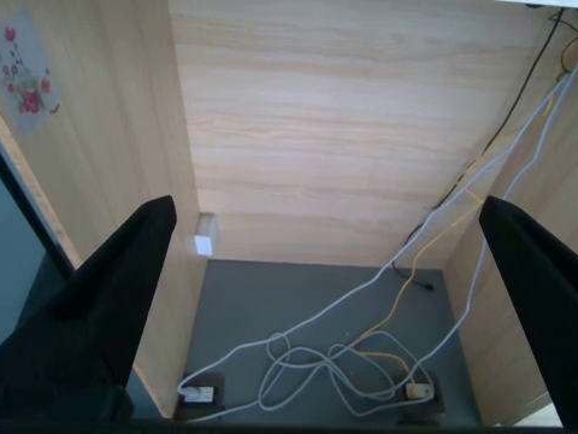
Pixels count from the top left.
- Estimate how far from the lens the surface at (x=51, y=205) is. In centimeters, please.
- 38.8 cm
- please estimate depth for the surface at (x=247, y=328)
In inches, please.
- 42.6 in
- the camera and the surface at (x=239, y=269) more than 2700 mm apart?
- No
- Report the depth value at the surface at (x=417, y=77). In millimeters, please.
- 788 mm
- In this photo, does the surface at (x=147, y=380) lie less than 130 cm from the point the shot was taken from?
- Yes
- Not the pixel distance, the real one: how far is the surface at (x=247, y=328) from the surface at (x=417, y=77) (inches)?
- 28.9 in
